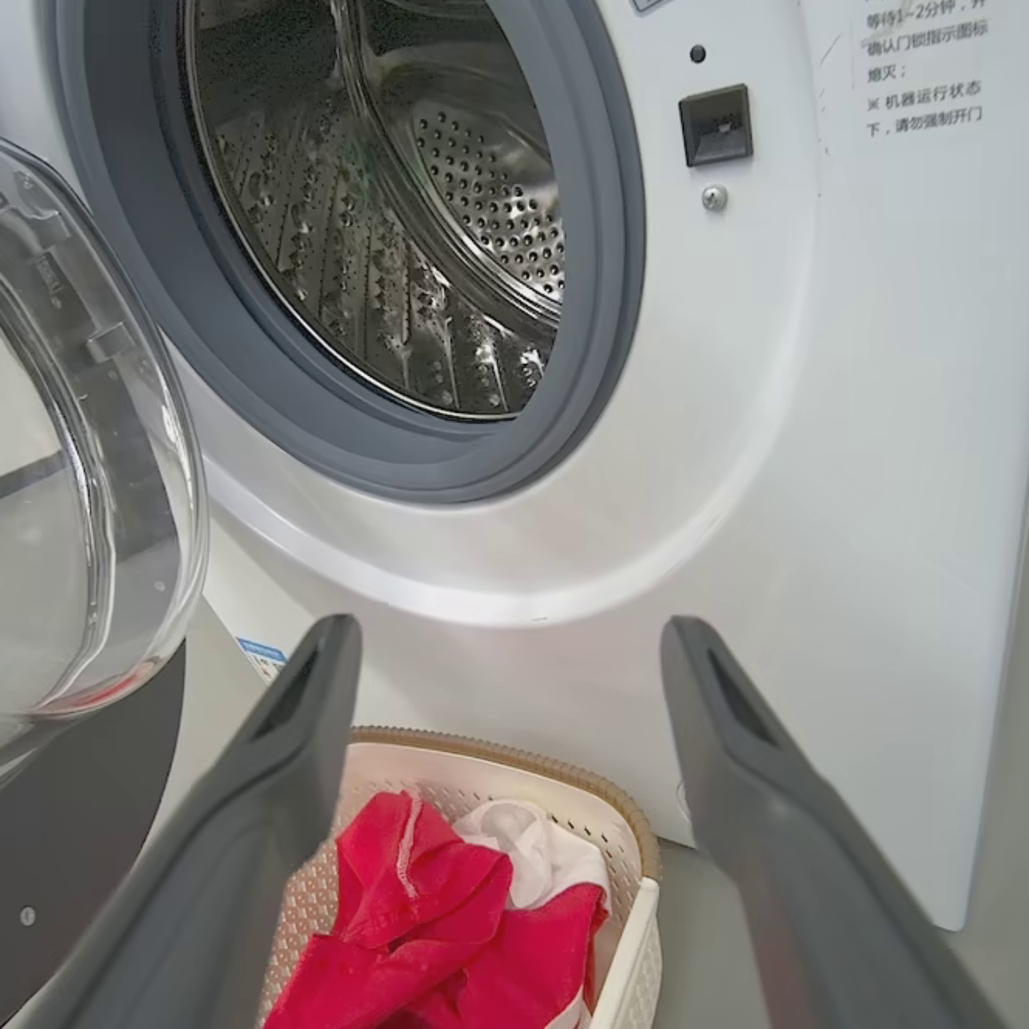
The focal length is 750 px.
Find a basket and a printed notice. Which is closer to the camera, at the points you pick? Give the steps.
Basket: pixel (463, 772), depth ≈ 51.6 cm
Printed notice: pixel (924, 10), depth ≈ 19.7 cm
Compare the depths: 19.7 < 51.6
Closer: printed notice
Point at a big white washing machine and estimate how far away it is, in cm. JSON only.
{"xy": [581, 226], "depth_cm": 29.9}
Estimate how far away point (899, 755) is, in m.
0.367
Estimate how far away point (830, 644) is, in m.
0.345
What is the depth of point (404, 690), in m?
0.587
